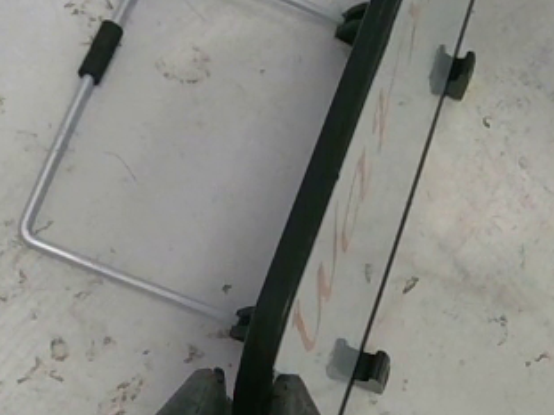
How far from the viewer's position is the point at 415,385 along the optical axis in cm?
35.7

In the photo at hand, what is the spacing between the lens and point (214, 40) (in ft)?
1.212

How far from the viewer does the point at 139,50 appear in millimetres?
355

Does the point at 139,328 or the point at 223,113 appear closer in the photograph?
the point at 139,328

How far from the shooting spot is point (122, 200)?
13.11 inches

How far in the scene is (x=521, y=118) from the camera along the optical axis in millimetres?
423

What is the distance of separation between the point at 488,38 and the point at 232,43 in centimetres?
14.9

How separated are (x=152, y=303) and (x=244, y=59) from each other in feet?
0.409

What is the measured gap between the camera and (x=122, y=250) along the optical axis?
12.86 inches

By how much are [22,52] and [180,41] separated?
7.0cm

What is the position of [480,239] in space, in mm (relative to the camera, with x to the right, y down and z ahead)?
(103, 17, 392)

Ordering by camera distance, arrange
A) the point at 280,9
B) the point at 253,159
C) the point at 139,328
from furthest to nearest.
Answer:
1. the point at 280,9
2. the point at 253,159
3. the point at 139,328

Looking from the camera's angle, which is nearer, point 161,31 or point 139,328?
point 139,328

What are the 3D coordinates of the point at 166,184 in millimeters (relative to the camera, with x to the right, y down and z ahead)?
(-48, -9, 341)

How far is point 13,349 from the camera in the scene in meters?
0.300

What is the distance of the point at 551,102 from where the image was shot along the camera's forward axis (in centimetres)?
43.4

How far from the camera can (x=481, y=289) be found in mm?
385

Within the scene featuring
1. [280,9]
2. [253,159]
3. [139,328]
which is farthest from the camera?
[280,9]

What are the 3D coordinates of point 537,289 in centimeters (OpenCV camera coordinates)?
(13.5, 4.3, 39.6)

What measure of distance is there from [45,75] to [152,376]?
0.447ft

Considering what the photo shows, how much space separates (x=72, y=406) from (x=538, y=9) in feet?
1.090

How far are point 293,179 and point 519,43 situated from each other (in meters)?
0.165
